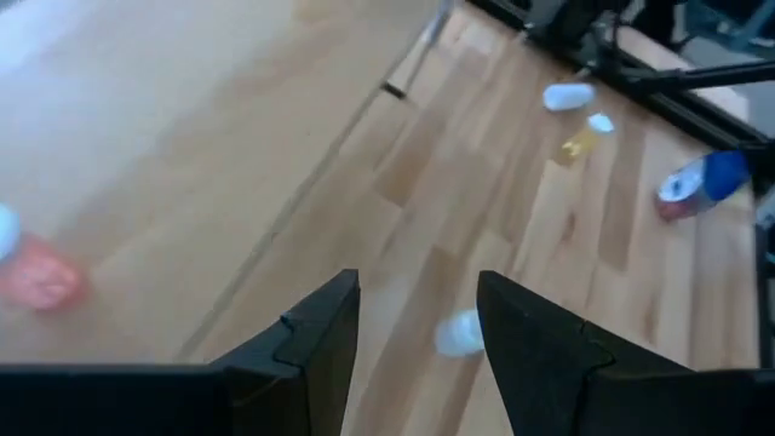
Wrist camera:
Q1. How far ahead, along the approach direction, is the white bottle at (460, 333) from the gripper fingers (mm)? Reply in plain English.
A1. 173 mm from the fingertips.

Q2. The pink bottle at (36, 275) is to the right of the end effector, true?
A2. Nope.

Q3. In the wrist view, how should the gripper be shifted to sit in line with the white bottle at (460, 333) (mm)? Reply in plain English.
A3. Roughly 47 mm right and 140 mm down.

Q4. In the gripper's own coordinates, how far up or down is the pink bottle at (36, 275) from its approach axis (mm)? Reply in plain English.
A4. Move 23 mm down.

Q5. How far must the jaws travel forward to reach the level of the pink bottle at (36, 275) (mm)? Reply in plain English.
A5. 50 mm more.

